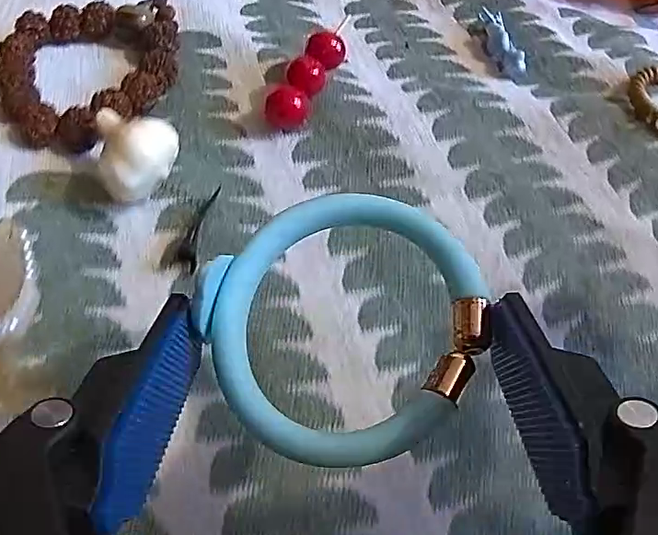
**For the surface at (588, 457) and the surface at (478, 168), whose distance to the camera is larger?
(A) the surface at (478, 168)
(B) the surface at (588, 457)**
A

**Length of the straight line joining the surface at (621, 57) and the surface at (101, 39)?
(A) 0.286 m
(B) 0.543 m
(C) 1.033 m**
A

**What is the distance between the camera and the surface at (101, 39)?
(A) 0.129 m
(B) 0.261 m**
B

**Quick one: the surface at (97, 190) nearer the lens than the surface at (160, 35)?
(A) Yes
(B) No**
A

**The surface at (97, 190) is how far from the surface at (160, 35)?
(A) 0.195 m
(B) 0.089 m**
B

